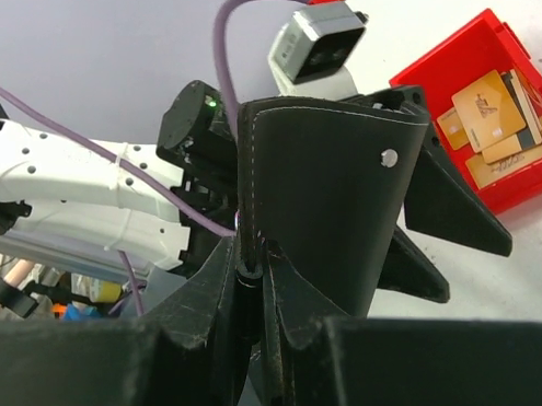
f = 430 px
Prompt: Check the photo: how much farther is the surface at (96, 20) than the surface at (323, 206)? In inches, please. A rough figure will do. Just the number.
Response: 20

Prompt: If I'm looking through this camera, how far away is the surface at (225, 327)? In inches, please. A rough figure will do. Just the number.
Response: 3

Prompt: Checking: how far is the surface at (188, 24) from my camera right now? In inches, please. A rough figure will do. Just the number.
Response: 28

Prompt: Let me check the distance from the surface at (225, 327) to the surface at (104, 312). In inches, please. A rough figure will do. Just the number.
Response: 36

